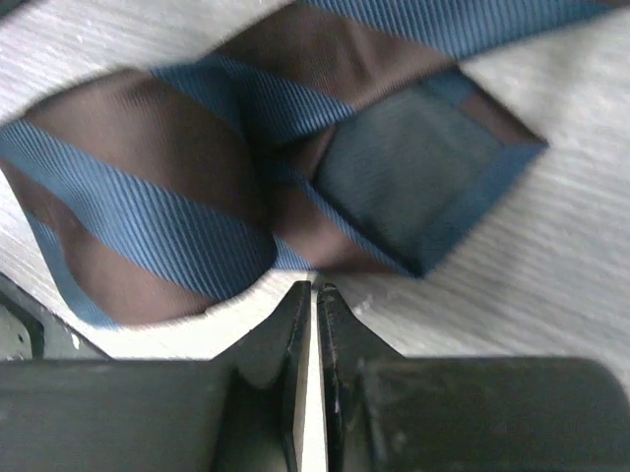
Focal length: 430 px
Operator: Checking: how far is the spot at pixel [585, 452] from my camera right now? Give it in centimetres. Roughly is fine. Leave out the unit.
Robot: 3
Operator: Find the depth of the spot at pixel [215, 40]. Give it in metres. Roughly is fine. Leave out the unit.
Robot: 0.14
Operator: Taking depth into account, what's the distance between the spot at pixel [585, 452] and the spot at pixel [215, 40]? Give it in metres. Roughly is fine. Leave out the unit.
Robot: 0.15
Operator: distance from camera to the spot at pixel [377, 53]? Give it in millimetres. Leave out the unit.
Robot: 109
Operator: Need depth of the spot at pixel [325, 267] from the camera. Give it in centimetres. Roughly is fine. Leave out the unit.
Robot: 14
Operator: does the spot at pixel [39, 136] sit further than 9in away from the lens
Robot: no
